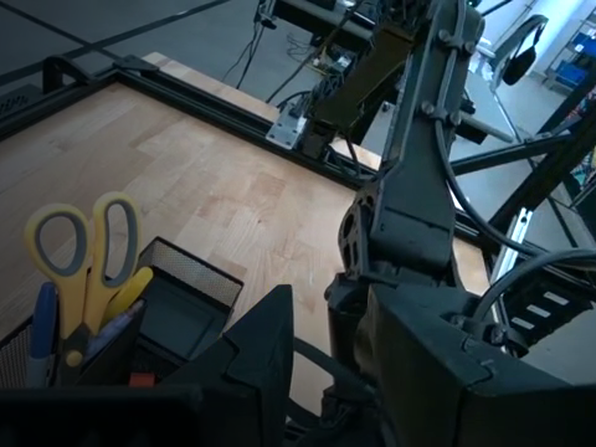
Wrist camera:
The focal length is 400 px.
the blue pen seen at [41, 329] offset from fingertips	Left by 16.8 cm, down by 9.1 cm and forward by 11.8 cm.
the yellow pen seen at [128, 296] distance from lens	28.4 cm.
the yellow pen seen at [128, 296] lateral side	Left.
